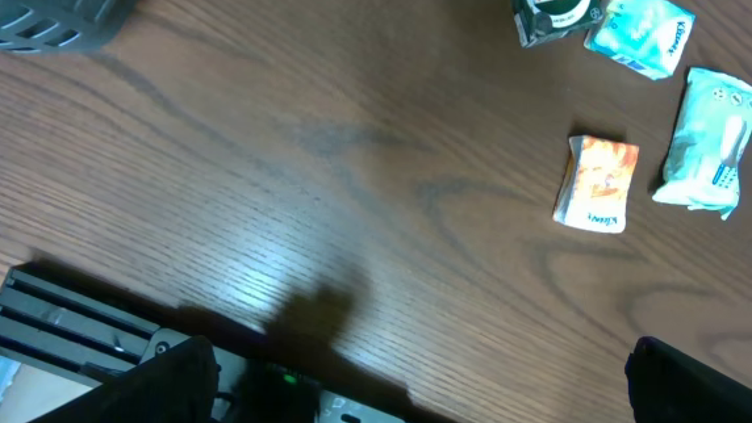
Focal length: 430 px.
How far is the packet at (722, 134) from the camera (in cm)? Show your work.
Actual span ~ 12.0 cm
Edges: (702, 207), (738, 80)
Apparent span = sqrt((738 - 702)**2 + (207 - 80)**2) = 132 px
Depth = focal length * actual span / apparent span = 430 * 12.0 / 132 = 39.1 cm
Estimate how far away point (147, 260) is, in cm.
31.7
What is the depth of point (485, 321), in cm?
36.5
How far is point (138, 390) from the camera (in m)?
0.071
